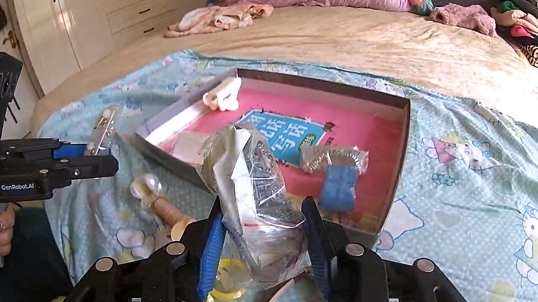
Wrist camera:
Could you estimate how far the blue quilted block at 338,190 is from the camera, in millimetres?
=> Around 197 mm.
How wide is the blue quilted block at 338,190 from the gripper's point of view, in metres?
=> Around 0.027 m.
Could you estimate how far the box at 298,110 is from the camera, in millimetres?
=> Around 353 mm.
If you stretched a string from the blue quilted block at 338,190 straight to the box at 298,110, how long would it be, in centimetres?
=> Around 18.0 cm.
